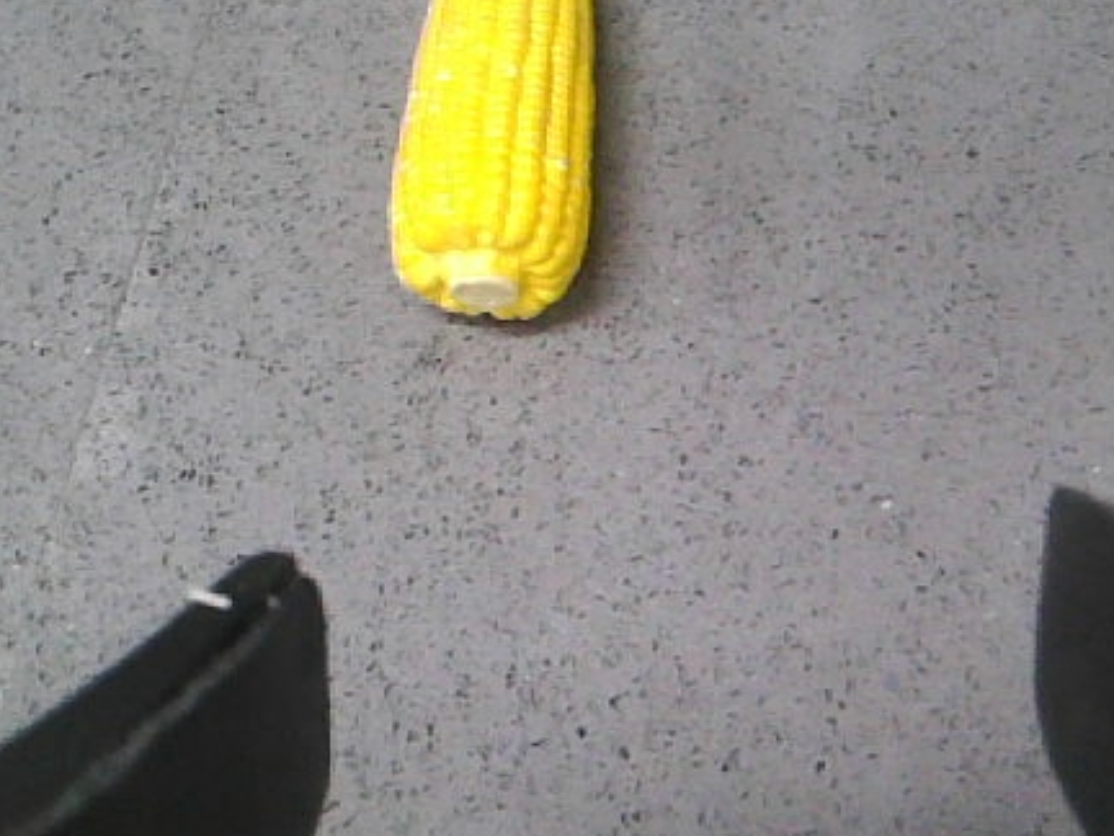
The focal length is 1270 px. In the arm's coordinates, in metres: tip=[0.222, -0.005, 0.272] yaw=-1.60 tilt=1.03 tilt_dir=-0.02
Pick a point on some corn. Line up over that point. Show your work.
Corn: pixel (493, 169)
Spot straight below the gripper: below the picture
Error right in the picture ≈ -0.049 m
Error up in the picture ≈ 0.172 m
Picture right, in the arm's axes = (cos(yaw), sin(yaw)) = (cos(-1.60), sin(-1.60)) = (-0.029, -1.000)
Picture up, in the arm's axes = (-sin(yaw), cos(yaw)) = (1.000, -0.029)
Move = error right × picture right + error up × picture up = -0.049 × (-0.029, -1.000) + 0.172 × (1.000, -0.029) = (0.173, 0.044) m
Goal = tip + move = (0.222, -0.005) + (0.173, 0.044) = (0.395, 0.039) m
Distance to move = √(0.173² + 0.044²) = 0.179 m
Lined up already (within 0.02 m)? 0.179 ≥ 0.02, so no
